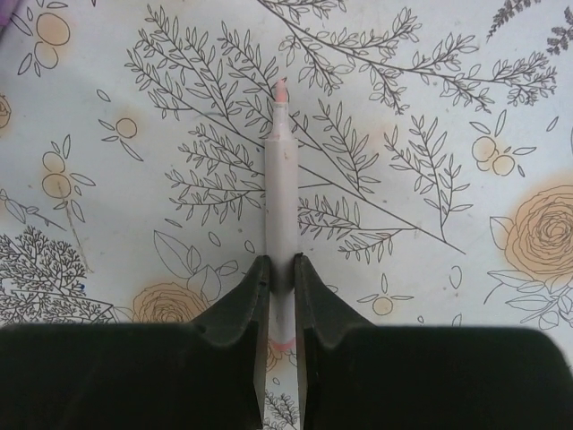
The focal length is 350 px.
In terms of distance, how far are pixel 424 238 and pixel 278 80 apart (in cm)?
8.6

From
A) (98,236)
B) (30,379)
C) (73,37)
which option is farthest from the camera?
(98,236)

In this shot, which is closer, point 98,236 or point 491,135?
point 491,135

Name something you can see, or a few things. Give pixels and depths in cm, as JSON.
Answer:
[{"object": "flowered tablecloth", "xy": [448, 107], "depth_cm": 13.0}]

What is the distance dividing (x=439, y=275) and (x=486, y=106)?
70 millimetres

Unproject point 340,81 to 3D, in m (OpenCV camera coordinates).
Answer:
(0.020, -0.051, 0.130)

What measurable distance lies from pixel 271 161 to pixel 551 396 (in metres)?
0.117

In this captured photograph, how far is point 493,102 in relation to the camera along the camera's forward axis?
129mm

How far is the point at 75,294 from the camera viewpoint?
6.48 inches

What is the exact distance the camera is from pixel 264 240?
0.150 meters

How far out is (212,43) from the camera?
129mm

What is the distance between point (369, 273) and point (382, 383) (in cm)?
12.4

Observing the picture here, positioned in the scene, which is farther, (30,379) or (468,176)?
(468,176)

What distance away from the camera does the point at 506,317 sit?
155mm

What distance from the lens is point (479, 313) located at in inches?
6.09

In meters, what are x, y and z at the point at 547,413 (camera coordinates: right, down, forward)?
(0.022, 0.017, 0.030)

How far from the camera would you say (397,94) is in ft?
0.427

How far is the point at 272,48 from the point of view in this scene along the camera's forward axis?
0.128 meters
